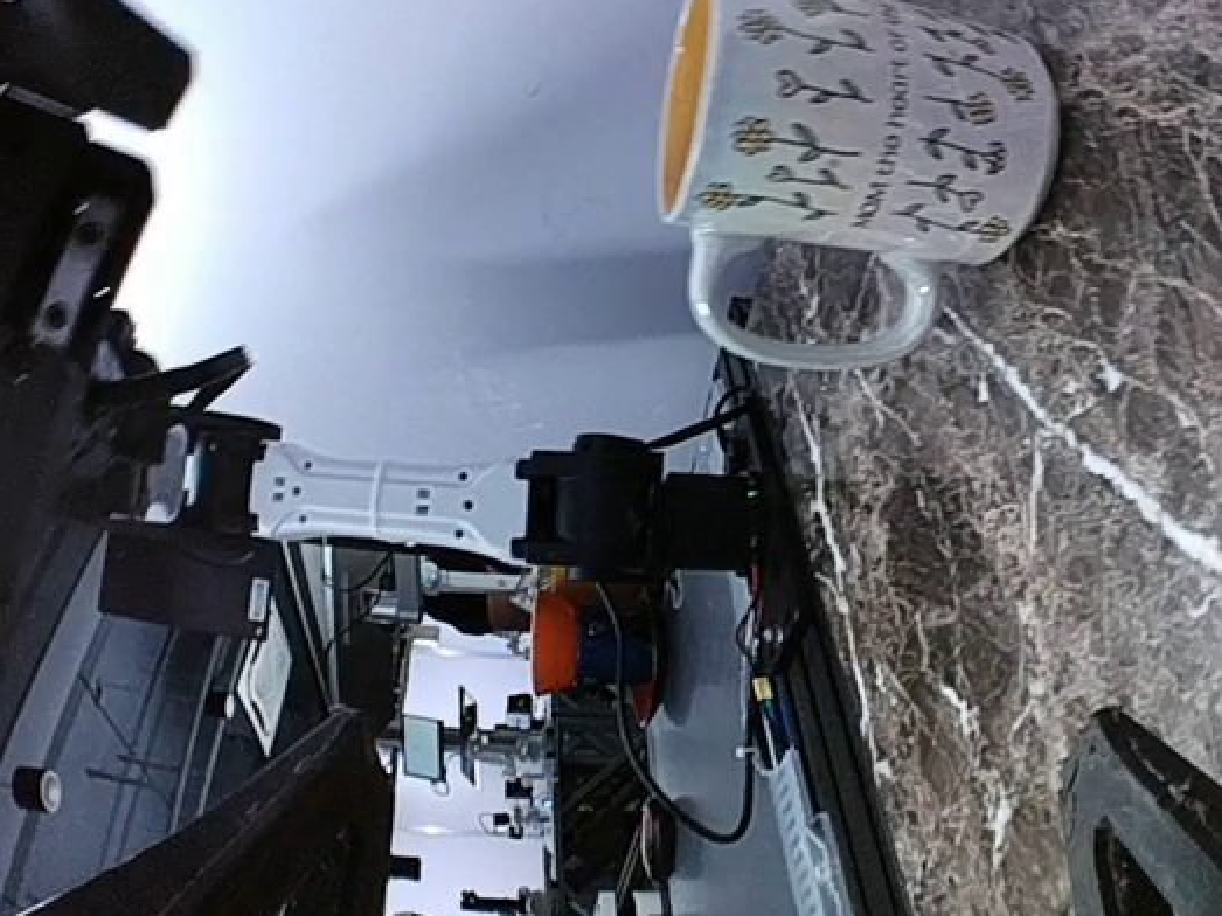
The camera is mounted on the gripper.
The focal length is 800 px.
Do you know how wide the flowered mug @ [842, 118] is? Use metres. 0.129 metres
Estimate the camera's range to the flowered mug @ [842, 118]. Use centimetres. 21.8 centimetres
